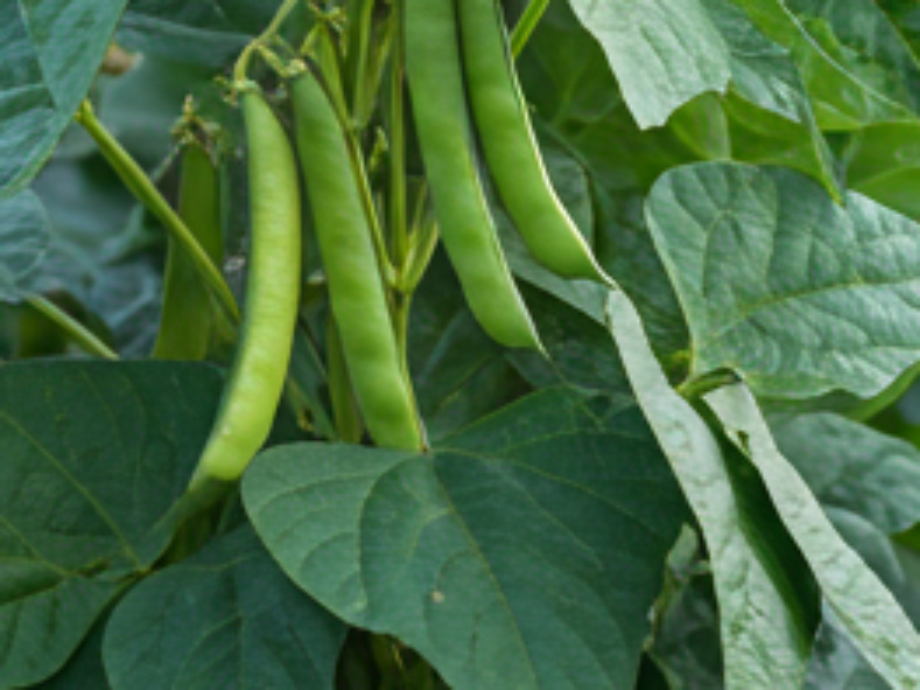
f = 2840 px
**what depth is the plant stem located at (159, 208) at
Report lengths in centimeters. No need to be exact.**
about 73 cm

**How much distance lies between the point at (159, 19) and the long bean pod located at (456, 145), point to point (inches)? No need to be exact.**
about 4 in

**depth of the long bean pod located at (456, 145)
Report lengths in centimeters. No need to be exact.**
about 69 cm

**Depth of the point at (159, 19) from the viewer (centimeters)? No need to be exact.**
about 77 cm

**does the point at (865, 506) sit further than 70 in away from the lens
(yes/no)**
no

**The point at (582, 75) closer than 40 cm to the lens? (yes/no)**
no

